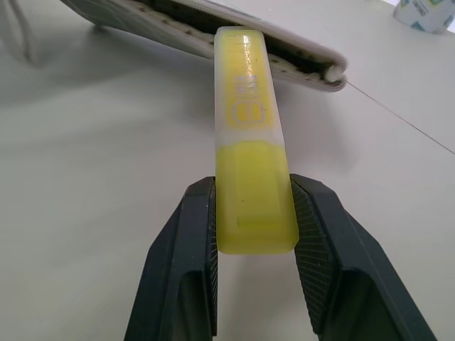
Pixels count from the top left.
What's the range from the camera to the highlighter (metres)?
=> 0.093 metres
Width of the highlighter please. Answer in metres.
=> 0.024 metres
